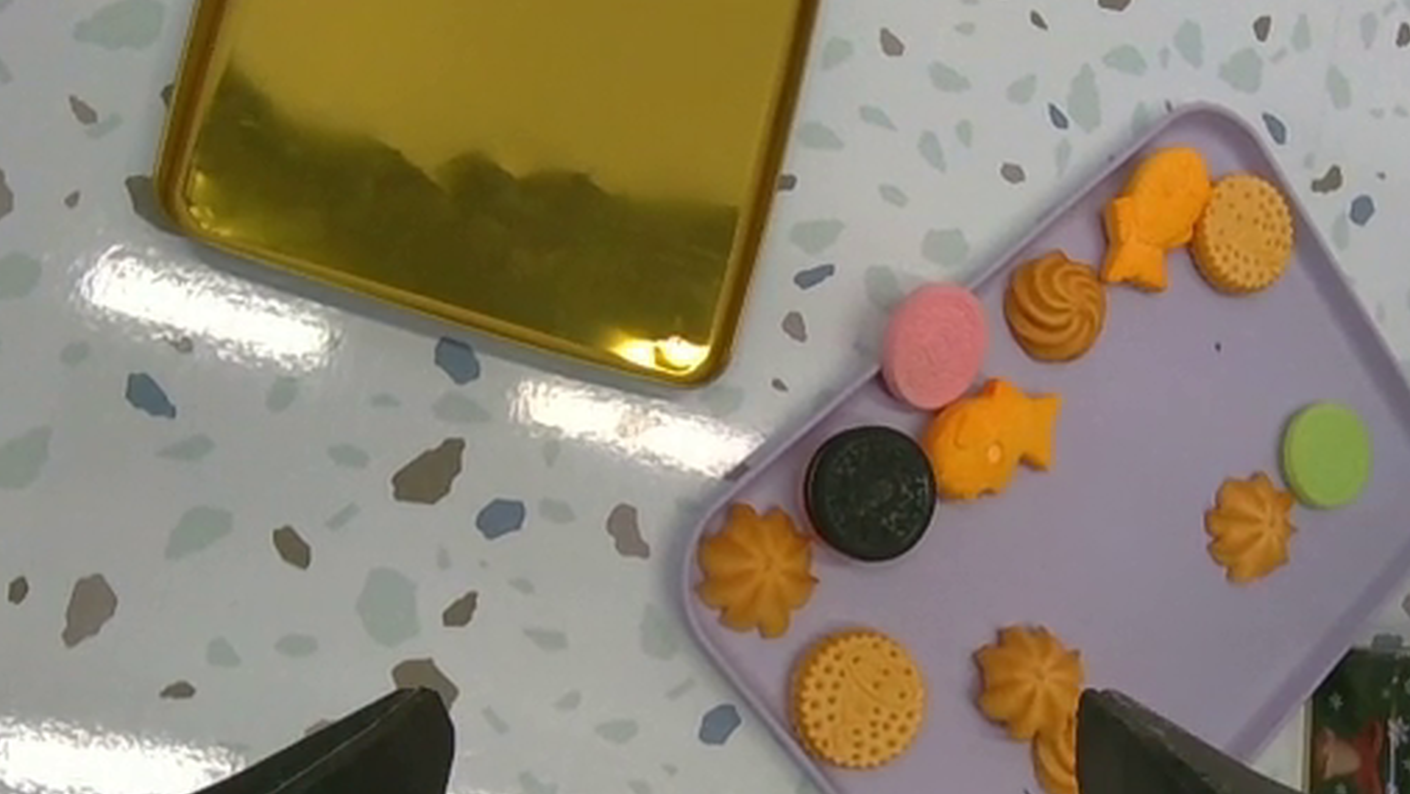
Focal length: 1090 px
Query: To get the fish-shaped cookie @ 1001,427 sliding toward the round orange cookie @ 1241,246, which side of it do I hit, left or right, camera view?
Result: Left
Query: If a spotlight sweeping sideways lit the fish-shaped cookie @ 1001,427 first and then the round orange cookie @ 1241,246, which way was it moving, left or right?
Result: Right
